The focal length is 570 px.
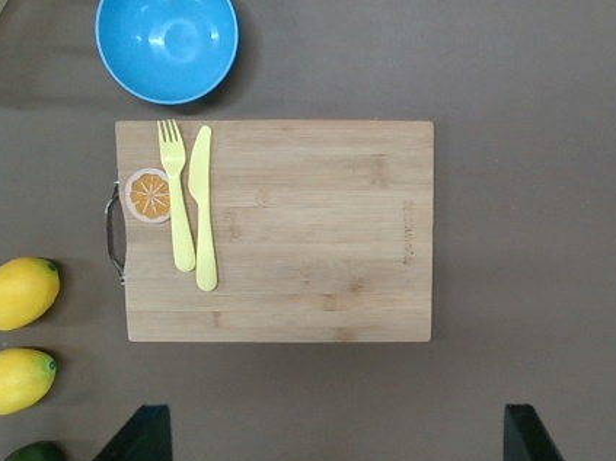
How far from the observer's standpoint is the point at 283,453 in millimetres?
657

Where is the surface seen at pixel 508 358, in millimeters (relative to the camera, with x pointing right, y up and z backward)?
(223, -142, -612)

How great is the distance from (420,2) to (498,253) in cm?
27.7

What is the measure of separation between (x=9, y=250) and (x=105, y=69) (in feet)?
0.73

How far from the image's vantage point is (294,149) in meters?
0.59

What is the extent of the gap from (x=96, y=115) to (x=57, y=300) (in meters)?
0.21

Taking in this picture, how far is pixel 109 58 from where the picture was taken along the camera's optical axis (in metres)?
0.55

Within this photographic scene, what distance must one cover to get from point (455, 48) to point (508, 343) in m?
0.33

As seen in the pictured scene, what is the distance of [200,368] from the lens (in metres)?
0.65

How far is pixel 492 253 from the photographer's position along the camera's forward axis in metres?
0.59

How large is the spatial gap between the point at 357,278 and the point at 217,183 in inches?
6.96

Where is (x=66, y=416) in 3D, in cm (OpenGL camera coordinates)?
(-26.8, -20.7, -67.3)

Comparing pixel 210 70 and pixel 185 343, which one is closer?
pixel 210 70

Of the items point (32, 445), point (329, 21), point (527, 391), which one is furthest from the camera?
point (32, 445)

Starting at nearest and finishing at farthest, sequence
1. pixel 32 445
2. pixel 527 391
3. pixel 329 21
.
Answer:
pixel 329 21
pixel 527 391
pixel 32 445

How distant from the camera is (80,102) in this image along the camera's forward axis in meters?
0.61

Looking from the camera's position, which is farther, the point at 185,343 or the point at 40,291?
the point at 185,343

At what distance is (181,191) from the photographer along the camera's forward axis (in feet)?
1.97

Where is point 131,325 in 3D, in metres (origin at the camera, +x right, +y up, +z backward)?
(-0.187, -0.101, -0.636)

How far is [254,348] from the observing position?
0.64m

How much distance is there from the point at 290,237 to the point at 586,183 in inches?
12.61

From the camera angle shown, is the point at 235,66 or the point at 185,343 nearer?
the point at 235,66

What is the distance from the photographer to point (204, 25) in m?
0.57
